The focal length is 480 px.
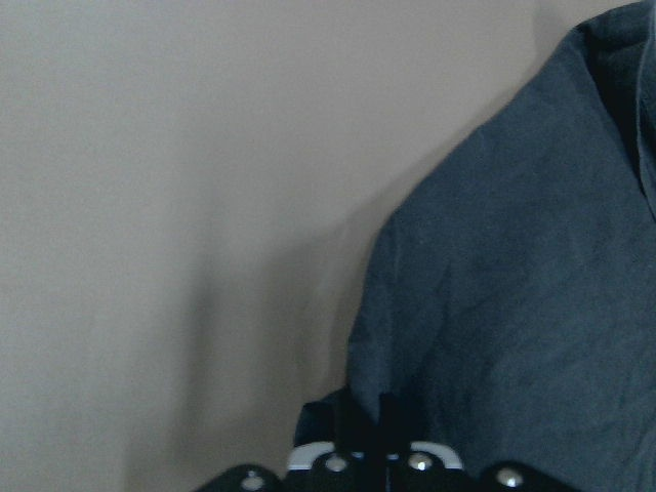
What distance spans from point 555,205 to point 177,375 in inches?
7.57

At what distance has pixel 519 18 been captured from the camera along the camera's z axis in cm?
27.2

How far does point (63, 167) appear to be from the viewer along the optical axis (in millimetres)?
153

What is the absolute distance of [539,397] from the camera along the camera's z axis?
0.20 meters

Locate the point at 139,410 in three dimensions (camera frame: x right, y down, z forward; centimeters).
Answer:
(-5.9, 5.0, 14.8)

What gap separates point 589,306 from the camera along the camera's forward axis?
22.7 centimetres

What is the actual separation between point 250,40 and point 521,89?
147 millimetres

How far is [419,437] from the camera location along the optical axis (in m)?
0.17

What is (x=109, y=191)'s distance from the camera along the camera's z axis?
0.515 ft

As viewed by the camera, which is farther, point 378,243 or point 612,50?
point 612,50

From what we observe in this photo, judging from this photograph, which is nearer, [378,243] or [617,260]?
[378,243]

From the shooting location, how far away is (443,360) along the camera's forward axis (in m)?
0.20

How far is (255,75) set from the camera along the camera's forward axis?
191mm

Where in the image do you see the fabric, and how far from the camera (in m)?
[513,306], 0.210 m

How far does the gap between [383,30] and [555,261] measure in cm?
13.6

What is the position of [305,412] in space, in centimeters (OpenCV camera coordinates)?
(-0.6, 4.7, 13.8)

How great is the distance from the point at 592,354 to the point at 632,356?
24 mm

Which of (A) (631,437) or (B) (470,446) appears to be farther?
(A) (631,437)
